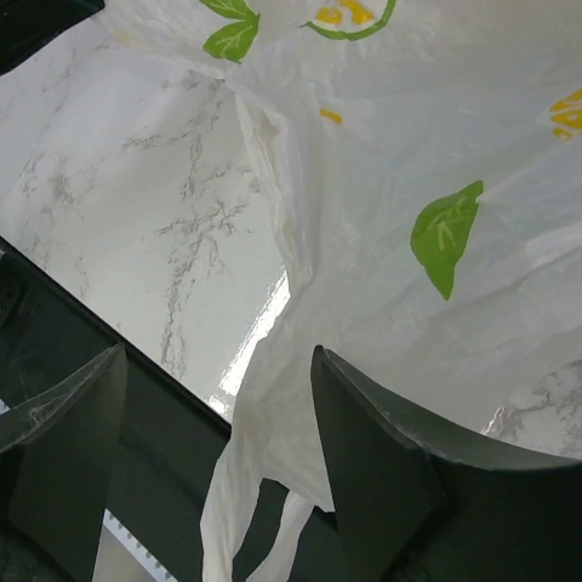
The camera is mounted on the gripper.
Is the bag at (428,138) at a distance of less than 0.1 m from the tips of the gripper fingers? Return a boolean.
False

